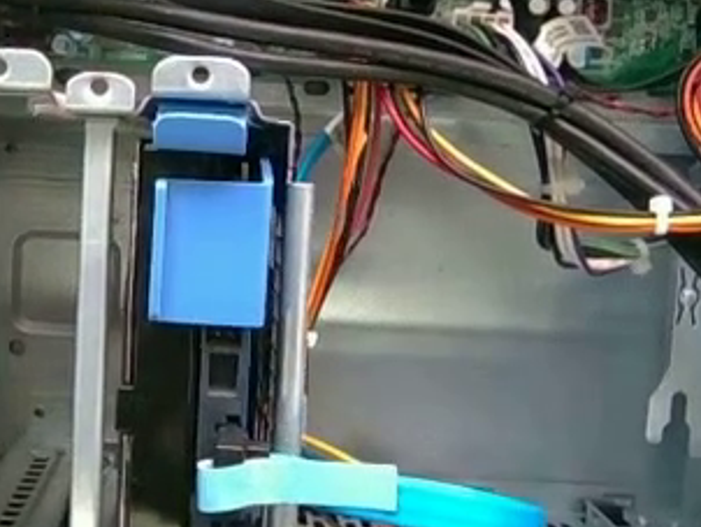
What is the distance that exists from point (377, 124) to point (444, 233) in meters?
0.090

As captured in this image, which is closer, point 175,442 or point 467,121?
point 175,442

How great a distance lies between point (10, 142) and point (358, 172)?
131 millimetres

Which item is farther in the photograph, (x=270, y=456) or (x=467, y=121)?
(x=467, y=121)

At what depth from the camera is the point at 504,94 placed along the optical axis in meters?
0.249

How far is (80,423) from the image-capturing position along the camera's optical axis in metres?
0.169

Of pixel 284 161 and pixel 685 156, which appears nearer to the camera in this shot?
pixel 284 161

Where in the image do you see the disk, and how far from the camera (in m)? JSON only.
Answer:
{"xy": [207, 251], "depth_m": 0.165}

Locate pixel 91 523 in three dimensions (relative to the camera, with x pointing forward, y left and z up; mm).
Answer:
(171, 49, -49)

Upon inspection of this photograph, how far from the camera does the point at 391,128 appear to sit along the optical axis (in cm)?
32.2

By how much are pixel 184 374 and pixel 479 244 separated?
0.184 m

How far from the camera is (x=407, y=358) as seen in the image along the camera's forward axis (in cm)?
33.6

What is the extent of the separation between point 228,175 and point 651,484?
0.795 ft

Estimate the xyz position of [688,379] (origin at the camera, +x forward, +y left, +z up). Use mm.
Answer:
(288, -97, -33)

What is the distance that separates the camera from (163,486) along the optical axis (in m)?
0.173

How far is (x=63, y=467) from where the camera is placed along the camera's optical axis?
0.953 feet

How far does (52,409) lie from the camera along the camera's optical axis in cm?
31.5

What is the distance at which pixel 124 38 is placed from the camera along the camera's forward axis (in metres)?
0.230
